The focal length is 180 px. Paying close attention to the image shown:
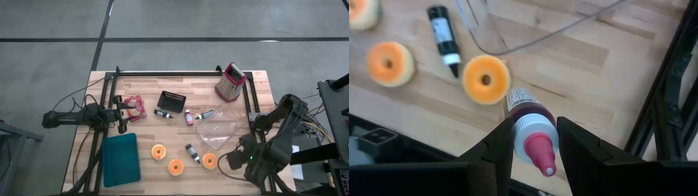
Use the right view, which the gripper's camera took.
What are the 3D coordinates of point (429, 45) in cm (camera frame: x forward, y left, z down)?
(33.2, 17.5, -9.8)

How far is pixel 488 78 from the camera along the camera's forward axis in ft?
0.98

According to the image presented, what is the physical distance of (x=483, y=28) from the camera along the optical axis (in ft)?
1.03

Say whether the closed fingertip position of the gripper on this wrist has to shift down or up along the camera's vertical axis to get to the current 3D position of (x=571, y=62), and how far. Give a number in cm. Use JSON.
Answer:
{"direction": "up", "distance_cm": 7.7}

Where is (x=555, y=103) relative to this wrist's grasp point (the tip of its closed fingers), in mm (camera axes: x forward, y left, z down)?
(206, -48, -9)

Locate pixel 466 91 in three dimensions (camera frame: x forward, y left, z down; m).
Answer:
(0.306, 0.097, -0.010)

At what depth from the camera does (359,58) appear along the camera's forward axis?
355 millimetres

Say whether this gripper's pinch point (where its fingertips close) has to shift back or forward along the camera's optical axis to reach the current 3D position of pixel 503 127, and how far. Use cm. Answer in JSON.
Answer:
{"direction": "back", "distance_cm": 2.1}

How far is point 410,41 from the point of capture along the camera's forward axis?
0.34 m

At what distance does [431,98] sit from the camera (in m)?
0.34

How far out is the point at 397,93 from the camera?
13.87 inches

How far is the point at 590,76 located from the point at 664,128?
124mm

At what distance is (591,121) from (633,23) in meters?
0.17

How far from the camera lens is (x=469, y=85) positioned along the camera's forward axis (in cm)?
30.4

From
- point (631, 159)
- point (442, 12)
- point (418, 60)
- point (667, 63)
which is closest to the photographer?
point (631, 159)

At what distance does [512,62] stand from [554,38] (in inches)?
3.24

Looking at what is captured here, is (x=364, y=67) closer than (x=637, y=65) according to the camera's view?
No

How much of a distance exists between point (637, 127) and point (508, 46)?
0.839ft

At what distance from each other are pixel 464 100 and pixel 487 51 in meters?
0.10

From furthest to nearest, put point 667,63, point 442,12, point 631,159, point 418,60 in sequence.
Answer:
point 418,60, point 442,12, point 667,63, point 631,159

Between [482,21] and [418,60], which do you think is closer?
[482,21]

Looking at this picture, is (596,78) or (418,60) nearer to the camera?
(596,78)

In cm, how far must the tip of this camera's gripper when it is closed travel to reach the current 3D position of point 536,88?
20.8

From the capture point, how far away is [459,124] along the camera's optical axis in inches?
13.47

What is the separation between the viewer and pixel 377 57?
316 millimetres

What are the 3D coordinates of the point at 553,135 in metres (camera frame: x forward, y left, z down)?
(0.104, -0.018, 0.022)

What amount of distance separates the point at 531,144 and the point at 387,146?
34.7 centimetres
